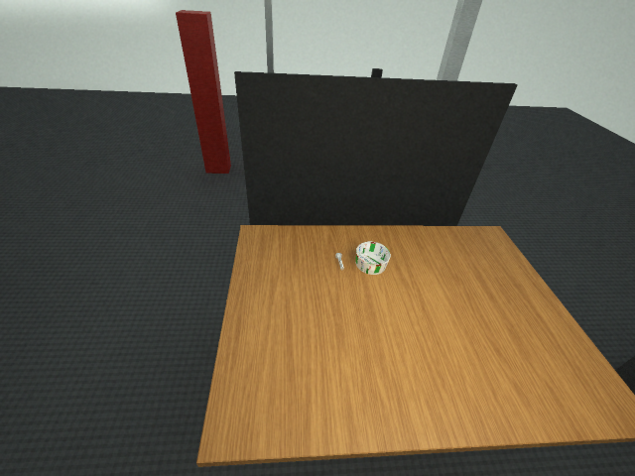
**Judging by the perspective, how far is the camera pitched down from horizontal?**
40°

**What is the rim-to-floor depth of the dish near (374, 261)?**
0.050 meters

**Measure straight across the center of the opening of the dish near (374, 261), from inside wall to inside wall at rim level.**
0.114 meters

